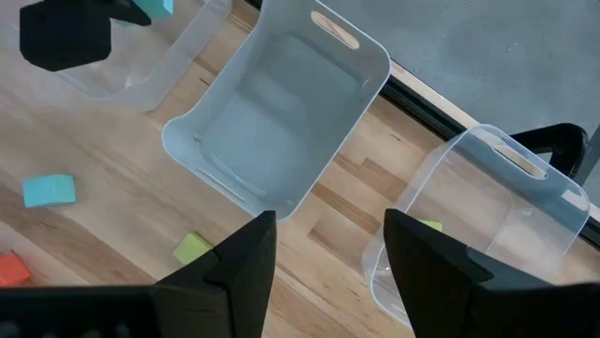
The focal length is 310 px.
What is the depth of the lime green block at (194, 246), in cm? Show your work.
Physical size ≈ 3.4 cm
Endpoints: (181, 262), (202, 238)
Size in pixels = √((202 − 181)² + (262 − 238)²) = 32 px
Distance from the camera = focal length × physical size ÷ size in pixels = 310 × 3.4 ÷ 32 = 32.9 cm
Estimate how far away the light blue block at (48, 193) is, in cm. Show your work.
Physical size ≈ 3.1 cm
Endpoints: (46, 175), (50, 204)
Size in pixels = √((50 − 46)² + (204 − 175)²) = 29 px
Distance from the camera = focal length × physical size ÷ size in pixels = 310 × 3.1 ÷ 29 = 33.1 cm
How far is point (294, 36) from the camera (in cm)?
36.3
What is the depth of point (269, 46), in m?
0.367
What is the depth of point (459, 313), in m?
0.063
